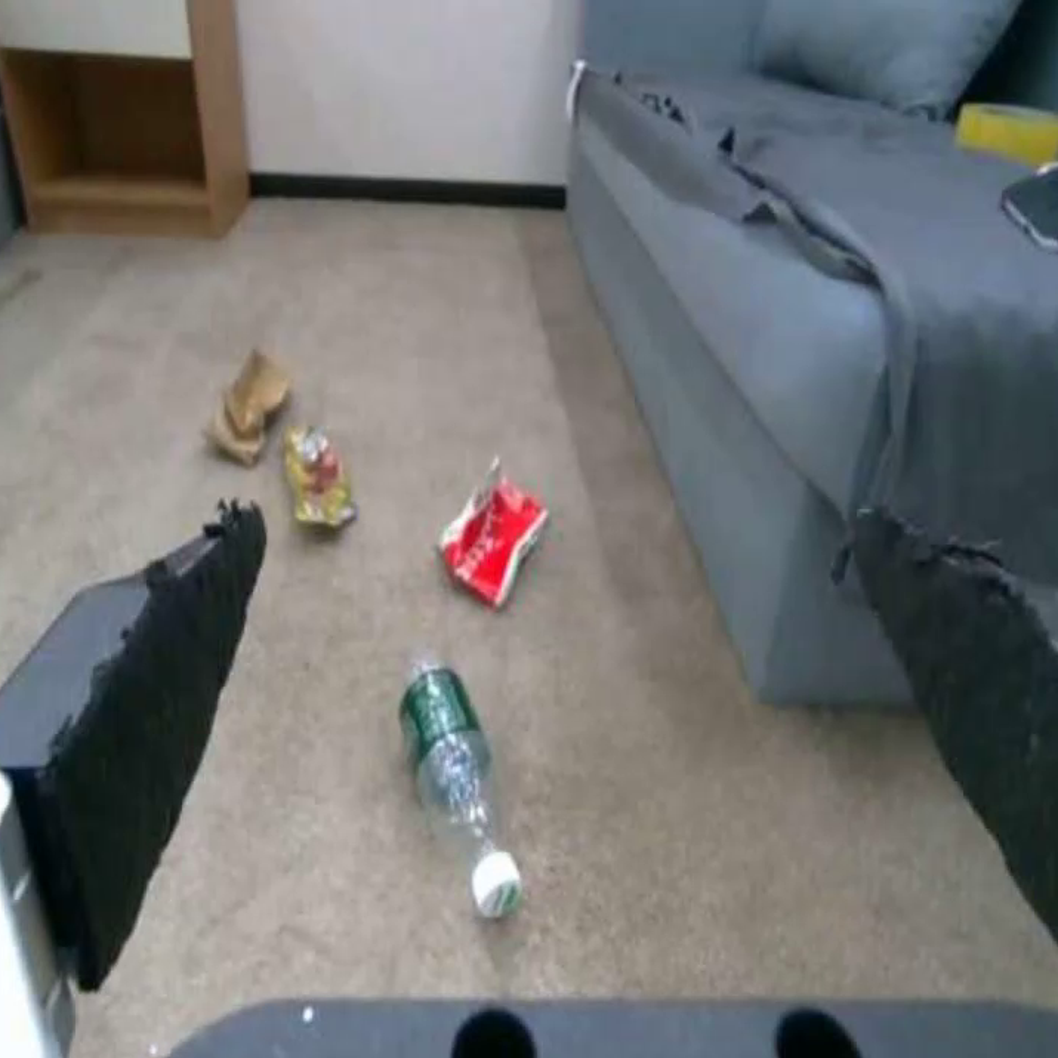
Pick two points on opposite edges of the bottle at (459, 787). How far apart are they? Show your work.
Real size ≈ 5.3 cm
Edges: (421, 799), (489, 778)
Size in pixels = √((489 − 421)² + (799 − 778)²) = 71 px
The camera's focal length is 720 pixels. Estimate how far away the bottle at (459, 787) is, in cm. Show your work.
Depth = focal length × real size ÷ size in pixels = 720 × 5.3 ÷ 71 = 53.7 cm
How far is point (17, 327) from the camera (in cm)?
119.7
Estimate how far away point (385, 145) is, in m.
1.848
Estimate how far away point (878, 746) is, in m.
0.651
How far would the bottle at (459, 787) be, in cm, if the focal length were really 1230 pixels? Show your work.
Depth = focal length × real size ÷ size in pixels = 1230 × 5.3 ÷ 71 = 91.8 cm
